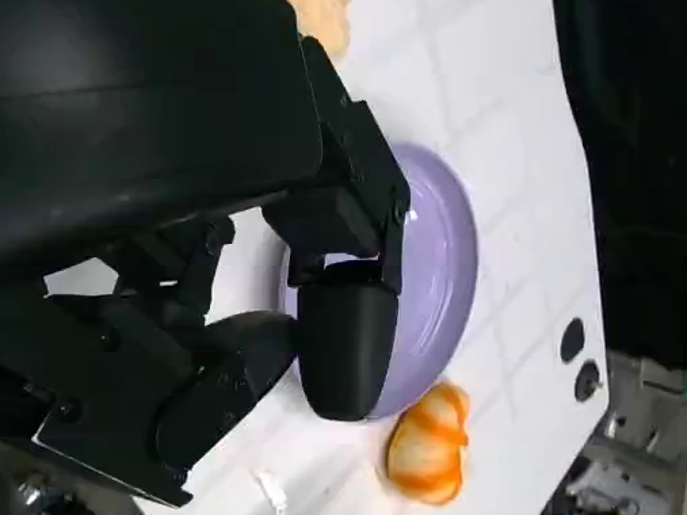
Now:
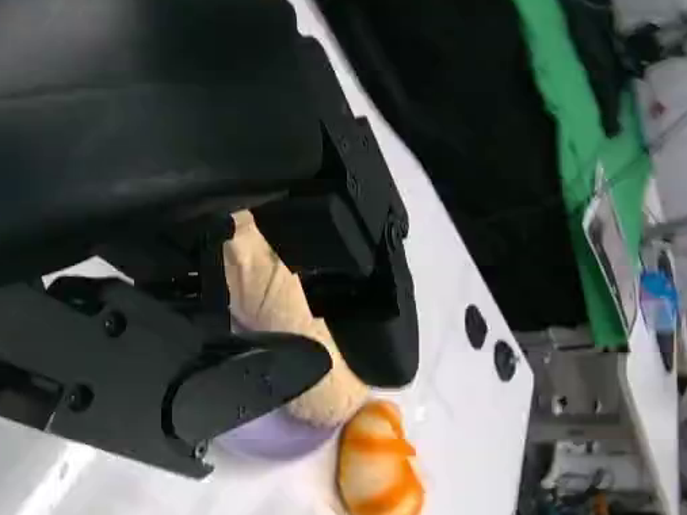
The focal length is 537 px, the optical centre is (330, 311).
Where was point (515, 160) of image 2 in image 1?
out of view
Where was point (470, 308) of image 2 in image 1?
[575, 321]
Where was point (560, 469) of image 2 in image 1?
[587, 482]
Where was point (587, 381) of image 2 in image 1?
[654, 411]
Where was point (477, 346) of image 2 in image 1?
[566, 359]
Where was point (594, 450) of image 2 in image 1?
[630, 479]
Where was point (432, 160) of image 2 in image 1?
[599, 148]
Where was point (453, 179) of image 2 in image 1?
[612, 176]
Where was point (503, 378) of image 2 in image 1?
[578, 398]
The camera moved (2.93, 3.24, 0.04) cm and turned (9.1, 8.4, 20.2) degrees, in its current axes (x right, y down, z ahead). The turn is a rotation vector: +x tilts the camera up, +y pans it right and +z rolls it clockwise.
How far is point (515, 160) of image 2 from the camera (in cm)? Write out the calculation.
Match in image 1: out of view, so can't triangulate
Estimated depth ≈ 85.8 cm
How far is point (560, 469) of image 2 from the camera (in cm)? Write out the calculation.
Match in image 1: (587, 482)
Lens distortion: small
With the camera's turn undone = (587, 482) rotated by (-9.1, -8.4, -20.2) degrees = (563, 478)
Shift in y = 478 - 469 = 9 px, too small to triangulate
Estimated depth ≈ 238.0 cm
